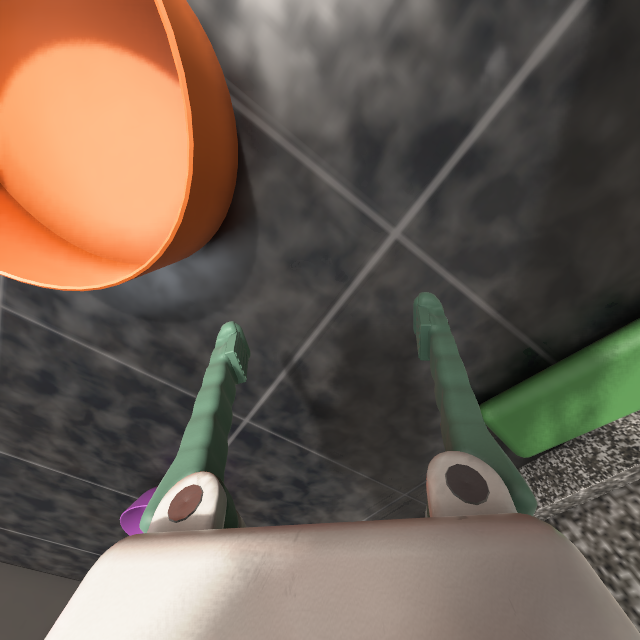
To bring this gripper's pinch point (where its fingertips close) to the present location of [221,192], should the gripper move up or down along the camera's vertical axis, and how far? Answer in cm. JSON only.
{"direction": "up", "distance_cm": 12.1}

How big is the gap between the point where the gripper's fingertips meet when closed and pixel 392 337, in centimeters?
16.3

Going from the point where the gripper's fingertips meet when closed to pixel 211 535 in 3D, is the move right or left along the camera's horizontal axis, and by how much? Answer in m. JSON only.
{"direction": "left", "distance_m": 0.029}

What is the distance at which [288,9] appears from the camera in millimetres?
182

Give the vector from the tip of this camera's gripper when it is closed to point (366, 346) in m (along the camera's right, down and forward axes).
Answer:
(0.058, 0.032, 0.141)

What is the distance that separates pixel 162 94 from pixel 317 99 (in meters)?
0.135

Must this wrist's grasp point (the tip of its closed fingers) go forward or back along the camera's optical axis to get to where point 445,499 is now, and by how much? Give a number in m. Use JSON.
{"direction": "back", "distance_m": 0.120}

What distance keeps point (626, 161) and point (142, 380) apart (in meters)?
0.624

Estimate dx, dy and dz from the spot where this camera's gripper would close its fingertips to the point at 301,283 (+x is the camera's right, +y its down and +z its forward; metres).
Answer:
(-0.027, -0.048, 0.104)

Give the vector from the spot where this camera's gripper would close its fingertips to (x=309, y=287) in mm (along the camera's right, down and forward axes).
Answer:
(-18, -44, 106)

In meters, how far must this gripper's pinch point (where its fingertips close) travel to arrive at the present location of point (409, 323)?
0.166

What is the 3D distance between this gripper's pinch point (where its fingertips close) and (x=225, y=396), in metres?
0.085

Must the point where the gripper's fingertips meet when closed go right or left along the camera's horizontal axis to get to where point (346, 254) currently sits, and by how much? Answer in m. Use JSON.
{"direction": "right", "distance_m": 0.025}

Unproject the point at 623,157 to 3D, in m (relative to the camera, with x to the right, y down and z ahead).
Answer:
(0.283, -0.152, 0.218)

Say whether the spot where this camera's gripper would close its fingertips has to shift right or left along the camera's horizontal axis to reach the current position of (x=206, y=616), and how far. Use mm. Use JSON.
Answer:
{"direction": "left", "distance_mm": 24}

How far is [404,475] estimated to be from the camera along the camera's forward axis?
0.445 meters

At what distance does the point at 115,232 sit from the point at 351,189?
0.851ft

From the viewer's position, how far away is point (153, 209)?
0.803 feet

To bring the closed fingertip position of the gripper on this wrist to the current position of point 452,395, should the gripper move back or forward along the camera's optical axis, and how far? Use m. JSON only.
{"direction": "back", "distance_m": 0.090}

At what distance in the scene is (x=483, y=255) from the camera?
0.261 meters
